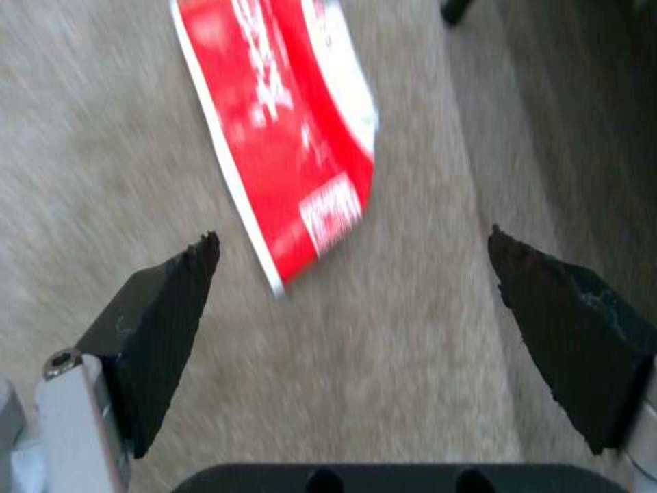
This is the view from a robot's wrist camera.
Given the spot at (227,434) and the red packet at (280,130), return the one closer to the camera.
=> The spot at (227,434).
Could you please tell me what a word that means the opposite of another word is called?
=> A word that means the opposite of another is called an antonym.
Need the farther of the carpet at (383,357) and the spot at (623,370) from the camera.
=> The carpet at (383,357).
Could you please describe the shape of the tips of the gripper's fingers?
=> Tapered, with ragged edges
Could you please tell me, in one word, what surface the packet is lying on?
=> Carpet
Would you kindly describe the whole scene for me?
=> A red and white packet with pale writing on it lies on a greyish-beige carpet. Two dark gripper fingers reach in from the left and right sides, and the right side of the view is in shadow. The picture is somewhat blurry.
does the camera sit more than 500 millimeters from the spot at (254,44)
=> No.
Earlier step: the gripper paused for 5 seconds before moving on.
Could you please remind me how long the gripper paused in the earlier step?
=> The gripper paused for 5 seconds.
